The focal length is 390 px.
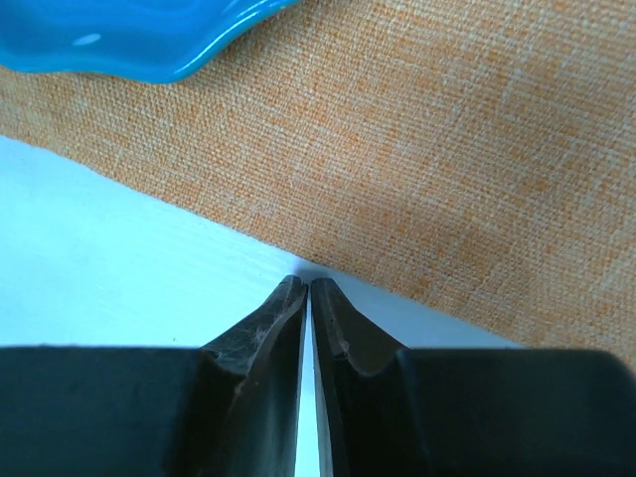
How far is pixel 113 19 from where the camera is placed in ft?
0.361

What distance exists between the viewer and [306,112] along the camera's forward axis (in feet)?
0.379

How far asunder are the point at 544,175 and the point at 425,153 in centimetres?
3.5

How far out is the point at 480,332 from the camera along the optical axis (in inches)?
5.17

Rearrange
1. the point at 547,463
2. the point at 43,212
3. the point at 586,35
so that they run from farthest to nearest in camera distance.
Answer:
the point at 43,212, the point at 586,35, the point at 547,463

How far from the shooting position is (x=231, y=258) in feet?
0.462

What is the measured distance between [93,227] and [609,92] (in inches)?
6.94

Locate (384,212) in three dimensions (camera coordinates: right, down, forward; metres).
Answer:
(0.022, -0.008, 0.123)

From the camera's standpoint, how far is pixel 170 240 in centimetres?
14.3

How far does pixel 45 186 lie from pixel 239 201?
81 millimetres

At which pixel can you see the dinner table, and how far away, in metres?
[119, 258], 0.153 metres

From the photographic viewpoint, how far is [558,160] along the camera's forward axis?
0.107 metres

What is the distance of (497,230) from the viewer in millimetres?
118

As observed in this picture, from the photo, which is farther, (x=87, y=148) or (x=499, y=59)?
(x=87, y=148)

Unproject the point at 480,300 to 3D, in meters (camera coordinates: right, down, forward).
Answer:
(0.055, 0.021, 0.126)

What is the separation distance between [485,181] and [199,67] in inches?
3.45

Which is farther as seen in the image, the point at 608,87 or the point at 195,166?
the point at 195,166

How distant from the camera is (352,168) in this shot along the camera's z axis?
0.391 ft
